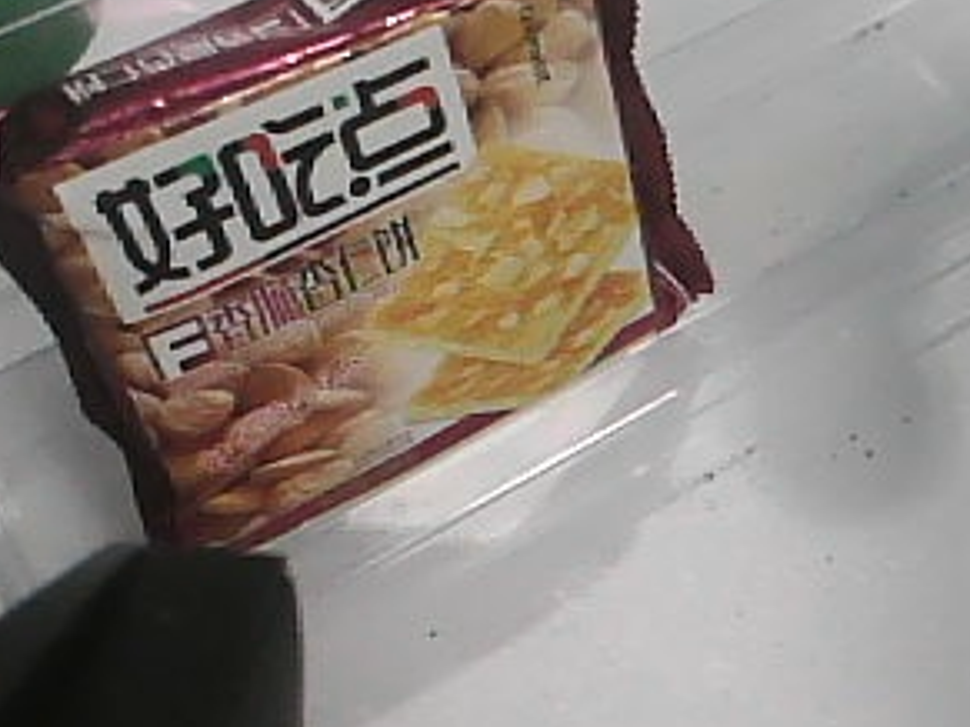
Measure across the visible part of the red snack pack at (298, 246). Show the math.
Actual span ≈ 13.6 cm
Endpoints: (64, 356), (641, 86)
Apparent span = √((641 − 64)² + (356 − 86)²) = 637 px
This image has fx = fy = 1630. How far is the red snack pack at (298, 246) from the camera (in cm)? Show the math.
Distance from the camera = focal length × actual span ÷ apparent span = 1630 × 13.6 ÷ 637 = 34.8 cm
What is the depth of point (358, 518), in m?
0.405
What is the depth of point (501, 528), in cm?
40.4
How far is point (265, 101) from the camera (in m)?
0.314
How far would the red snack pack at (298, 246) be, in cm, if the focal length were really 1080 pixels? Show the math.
Distance from the camera = focal length × actual span ÷ apparent span = 1080 × 13.6 ÷ 637 = 23.1 cm
